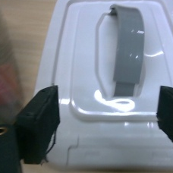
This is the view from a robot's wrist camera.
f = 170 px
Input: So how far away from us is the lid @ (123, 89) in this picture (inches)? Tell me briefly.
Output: Measured from the camera, the lid @ (123, 89) is 5.9 in away.
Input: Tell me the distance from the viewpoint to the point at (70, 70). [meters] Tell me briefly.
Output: Looking through the camera, the point at (70, 70) is about 0.181 m away.
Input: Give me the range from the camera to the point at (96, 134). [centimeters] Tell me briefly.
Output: The distance between the lens and the point at (96, 134) is 14.0 cm.
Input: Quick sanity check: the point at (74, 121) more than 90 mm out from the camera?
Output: Yes.
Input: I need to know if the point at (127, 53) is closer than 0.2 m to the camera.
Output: Yes.
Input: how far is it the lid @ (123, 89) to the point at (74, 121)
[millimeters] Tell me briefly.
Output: From the lid @ (123, 89) to the point at (74, 121) it is 53 mm.
